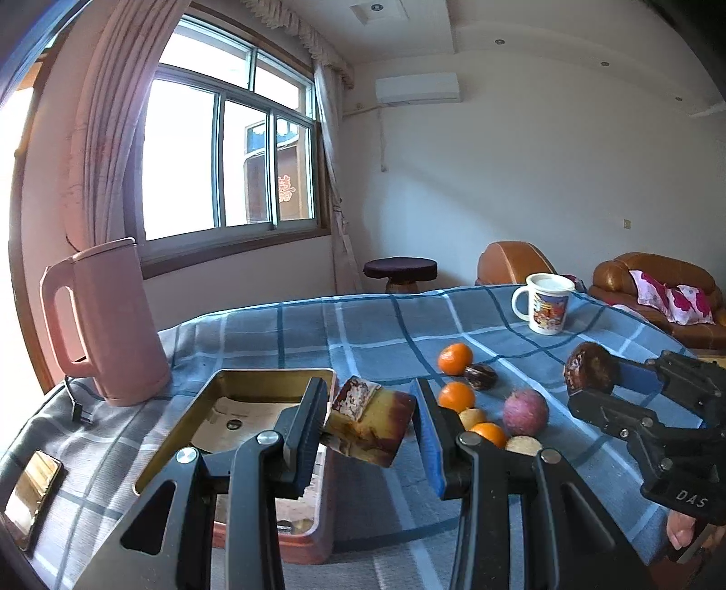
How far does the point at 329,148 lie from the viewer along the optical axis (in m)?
2.127

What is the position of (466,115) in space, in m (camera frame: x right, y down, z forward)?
(0.946, -1.847, 2.003)

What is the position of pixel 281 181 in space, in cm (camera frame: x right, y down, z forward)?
(-65.9, -102.8, 193.9)

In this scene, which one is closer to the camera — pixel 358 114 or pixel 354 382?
pixel 354 382

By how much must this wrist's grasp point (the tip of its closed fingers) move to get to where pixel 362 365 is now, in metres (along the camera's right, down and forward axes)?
(-0.004, 0.038, 0.256)

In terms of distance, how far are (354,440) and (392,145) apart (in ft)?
9.189

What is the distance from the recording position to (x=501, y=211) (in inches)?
87.84

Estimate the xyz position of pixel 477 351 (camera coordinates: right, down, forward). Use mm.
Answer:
(174, 60, 407)

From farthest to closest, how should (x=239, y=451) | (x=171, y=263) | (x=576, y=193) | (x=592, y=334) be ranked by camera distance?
(x=576, y=193) > (x=171, y=263) > (x=592, y=334) > (x=239, y=451)

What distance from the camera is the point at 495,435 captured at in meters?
0.205

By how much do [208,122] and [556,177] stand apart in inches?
109.95

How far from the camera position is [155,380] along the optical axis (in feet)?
1.046

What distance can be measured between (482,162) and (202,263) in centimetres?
238.5

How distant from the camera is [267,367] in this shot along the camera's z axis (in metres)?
0.397

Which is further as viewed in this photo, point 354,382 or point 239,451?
point 354,382

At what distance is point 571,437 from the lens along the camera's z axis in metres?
0.207

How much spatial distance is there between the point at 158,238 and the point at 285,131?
144.0cm

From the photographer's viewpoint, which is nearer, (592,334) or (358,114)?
(592,334)

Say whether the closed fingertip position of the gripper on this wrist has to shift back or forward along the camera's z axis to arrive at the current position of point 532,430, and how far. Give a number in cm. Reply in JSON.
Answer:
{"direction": "forward", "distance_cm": 7.6}

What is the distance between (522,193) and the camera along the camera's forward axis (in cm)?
210.0

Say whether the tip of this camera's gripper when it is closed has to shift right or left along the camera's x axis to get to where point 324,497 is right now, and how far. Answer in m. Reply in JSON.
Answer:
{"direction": "left", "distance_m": 0.026}

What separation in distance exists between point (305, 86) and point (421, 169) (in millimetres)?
1408

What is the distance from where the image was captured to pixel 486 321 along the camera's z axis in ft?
1.630

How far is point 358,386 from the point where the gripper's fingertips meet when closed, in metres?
0.029

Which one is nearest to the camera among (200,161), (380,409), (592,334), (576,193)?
(380,409)

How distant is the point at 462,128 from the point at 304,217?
1.699m

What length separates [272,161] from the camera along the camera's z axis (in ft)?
5.501
